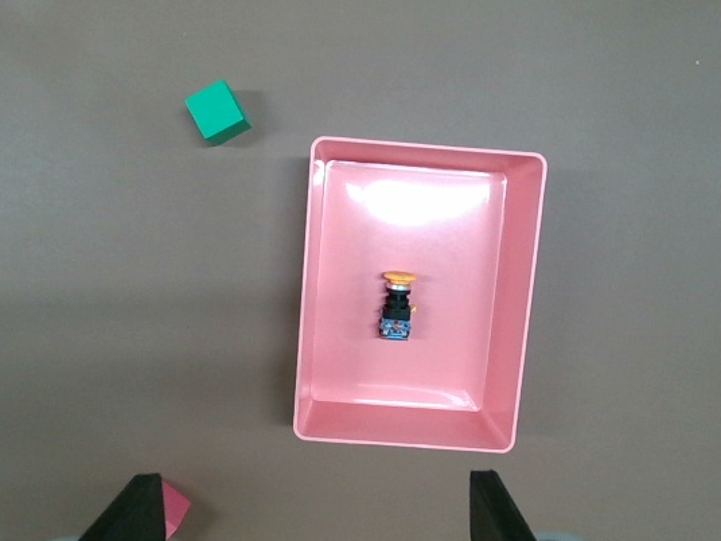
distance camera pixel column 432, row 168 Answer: 0.630 m
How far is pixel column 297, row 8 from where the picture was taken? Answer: 0.613 m
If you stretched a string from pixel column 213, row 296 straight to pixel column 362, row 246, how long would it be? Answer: 0.195 m
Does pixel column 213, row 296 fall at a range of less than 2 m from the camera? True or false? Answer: True
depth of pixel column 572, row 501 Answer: 0.674 m
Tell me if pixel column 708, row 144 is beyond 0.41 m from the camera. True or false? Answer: True
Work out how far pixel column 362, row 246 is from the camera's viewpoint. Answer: 0.639 m
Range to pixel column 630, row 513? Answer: 0.676 m
